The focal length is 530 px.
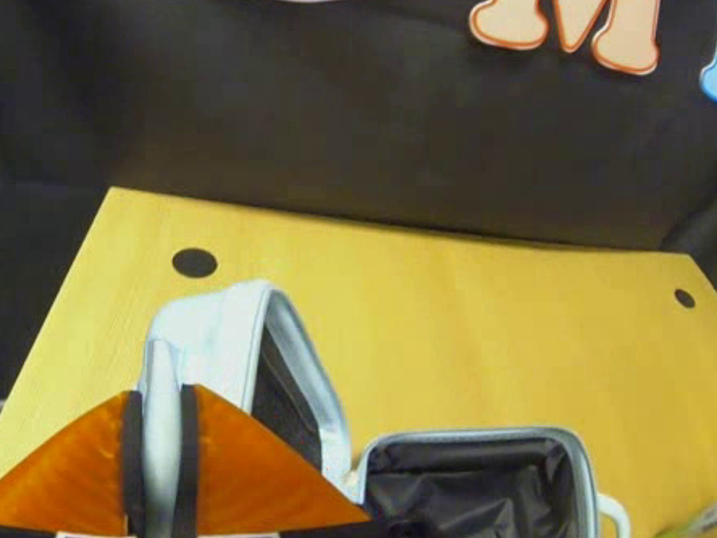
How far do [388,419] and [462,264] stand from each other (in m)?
0.29

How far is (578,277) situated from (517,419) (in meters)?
0.32

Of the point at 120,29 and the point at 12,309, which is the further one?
the point at 12,309

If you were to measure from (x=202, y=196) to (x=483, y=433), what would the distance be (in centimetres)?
47.8

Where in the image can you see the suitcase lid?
(217, 338)

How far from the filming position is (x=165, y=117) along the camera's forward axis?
55.1 cm

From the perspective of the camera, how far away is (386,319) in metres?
0.59

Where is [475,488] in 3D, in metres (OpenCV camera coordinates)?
(0.123, 0.224, 0.427)

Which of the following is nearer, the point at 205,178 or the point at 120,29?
the point at 120,29

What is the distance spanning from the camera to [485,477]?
436 millimetres

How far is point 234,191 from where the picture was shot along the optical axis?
64.5cm

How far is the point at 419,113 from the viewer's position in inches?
23.24

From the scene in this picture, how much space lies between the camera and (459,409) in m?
0.52

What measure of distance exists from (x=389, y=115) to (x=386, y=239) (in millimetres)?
194

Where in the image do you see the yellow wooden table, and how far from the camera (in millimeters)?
[494,327], 626 millimeters

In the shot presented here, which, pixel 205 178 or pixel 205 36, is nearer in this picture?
pixel 205 36

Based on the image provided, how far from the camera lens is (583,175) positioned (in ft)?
2.33

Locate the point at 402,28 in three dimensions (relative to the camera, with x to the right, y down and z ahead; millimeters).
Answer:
(66, -285, 507)

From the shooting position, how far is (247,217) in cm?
65.8
